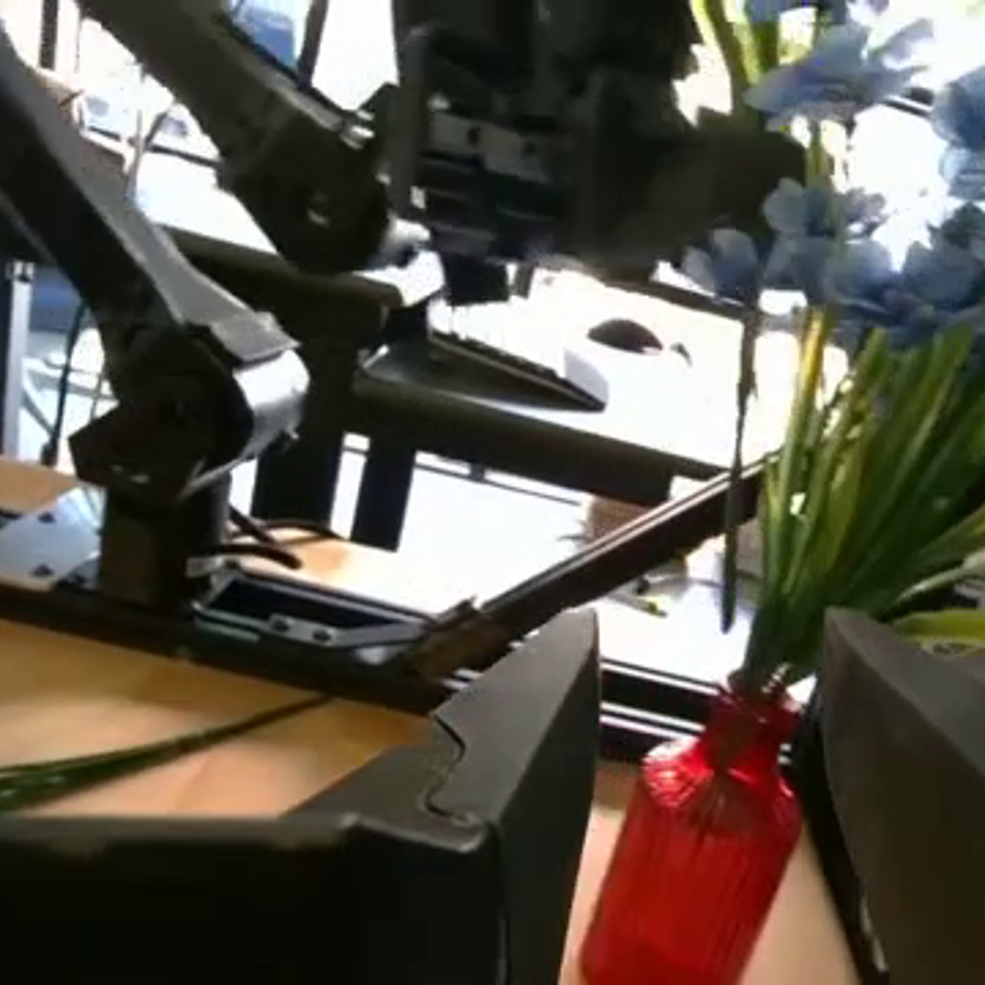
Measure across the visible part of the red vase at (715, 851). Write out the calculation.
Physical size ≈ 5.3 cm
Edges: (625, 820), (783, 875)
Size in pixels = √((783 - 625)² + (875 - 820)²) = 167 px
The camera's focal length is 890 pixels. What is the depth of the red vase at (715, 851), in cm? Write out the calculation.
Depth = focal length · physical size / size in pixels = 890 · 5.3 / 167 = 28.2 cm
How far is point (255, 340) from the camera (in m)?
0.412
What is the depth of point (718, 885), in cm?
27.9
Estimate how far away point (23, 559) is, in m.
0.436
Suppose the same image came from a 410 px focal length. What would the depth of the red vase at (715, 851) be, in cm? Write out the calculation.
Depth = focal length · physical size / size in pixels = 410 · 5.3 / 167 = 13.0 cm
